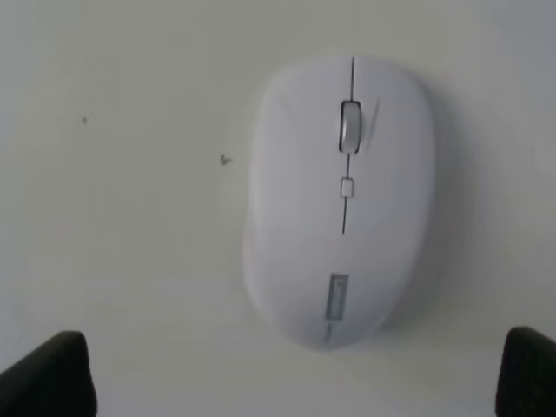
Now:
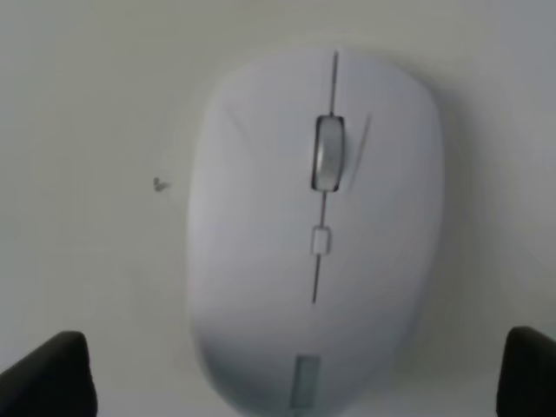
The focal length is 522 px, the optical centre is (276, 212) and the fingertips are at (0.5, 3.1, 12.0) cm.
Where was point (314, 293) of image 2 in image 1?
[343, 225]
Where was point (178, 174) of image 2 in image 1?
[238, 151]
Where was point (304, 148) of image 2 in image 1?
[333, 124]
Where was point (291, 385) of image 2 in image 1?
[327, 297]
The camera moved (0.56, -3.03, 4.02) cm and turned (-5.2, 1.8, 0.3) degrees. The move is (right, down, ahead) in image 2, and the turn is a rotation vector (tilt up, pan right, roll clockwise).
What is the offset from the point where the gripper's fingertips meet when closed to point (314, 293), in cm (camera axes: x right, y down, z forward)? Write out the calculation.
Same point in image 1: (343, 225)
Lens distortion: small
Without the rotation = (343, 225) rotated by (5.2, -1.8, -0.3) degrees = (326, 177)
Shift in y = 177 − 293 = -116 px
Pixels from centre = 177 − 212 = -35 px
Depth = (focal length × move down − pixels from centre × move ahead) / shift = (522 × (-3.03) − (-35) × 4.02) / (-116) = (-1581.66 − (-140.7)) / (-116) = -1440.96 / (-116) = 12.4 cm
Right of the camera = (x − centre x) × depth / focal length = (314 − 276) × 12.4 / 522 = 0.9 cm
Down from the camera = (y − centre y) × depth / focal length = (293 − 212) × 12.4 / 522 = 1.9 cm
Offset = (right, down, depth) − fingertips = (0.9, 1.9, 12.4) − (0.5, 3.1, 12.0) = (0.4, -1.2, 0.4) cm
Would closing now pinch that exact spot? maybe
